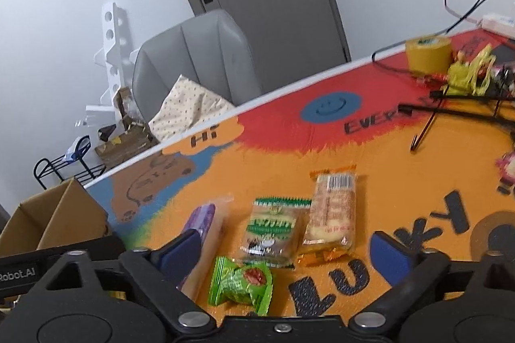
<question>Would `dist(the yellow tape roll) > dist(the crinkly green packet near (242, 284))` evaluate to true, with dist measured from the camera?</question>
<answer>yes</answer>
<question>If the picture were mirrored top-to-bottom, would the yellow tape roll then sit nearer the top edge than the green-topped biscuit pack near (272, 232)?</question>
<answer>no</answer>
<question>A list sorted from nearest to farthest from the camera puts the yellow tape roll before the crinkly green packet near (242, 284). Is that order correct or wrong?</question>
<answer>wrong</answer>
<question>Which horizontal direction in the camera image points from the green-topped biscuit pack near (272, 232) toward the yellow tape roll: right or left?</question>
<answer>right</answer>
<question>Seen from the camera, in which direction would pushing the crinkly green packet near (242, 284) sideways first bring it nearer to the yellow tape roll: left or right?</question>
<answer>right</answer>
